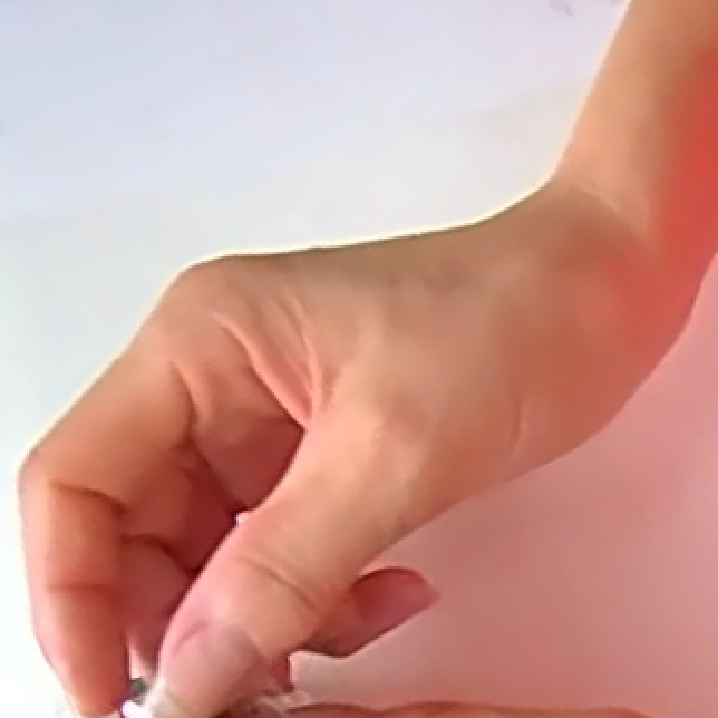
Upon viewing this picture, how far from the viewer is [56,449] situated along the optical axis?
0.248 m

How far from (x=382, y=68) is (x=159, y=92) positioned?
0.063 m

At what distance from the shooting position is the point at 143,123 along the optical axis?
37.9cm

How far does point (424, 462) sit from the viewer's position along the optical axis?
234 millimetres

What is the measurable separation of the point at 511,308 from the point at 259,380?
1.89 inches

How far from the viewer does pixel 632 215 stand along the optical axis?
0.263 meters

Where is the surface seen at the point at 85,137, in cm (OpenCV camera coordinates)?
(-7.5, -6.2, 37.7)

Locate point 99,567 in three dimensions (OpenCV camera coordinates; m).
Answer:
(-0.046, 0.037, 0.248)

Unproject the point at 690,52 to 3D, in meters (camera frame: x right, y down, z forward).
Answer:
(0.072, -0.067, 0.286)

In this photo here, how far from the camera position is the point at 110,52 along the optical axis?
0.383 metres

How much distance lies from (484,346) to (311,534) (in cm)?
4.4

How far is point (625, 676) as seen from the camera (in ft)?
0.959

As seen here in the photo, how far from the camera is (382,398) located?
237mm

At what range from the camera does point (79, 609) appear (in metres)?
0.244

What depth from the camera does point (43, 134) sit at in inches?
14.87

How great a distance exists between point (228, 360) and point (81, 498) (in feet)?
0.116

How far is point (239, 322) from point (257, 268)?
0.013m

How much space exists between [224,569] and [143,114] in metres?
0.180
